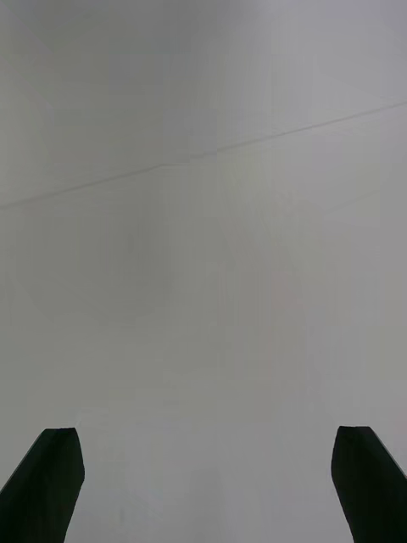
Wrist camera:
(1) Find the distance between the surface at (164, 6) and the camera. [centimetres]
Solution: 31.9 centimetres
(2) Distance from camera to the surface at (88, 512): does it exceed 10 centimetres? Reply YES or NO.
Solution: YES
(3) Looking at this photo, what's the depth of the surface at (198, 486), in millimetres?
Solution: 242 millimetres
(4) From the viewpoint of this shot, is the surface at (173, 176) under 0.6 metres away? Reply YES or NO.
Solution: YES
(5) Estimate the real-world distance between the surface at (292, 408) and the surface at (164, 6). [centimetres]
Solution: 37.9 centimetres
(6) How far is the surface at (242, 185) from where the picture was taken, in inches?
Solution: 10.9 inches
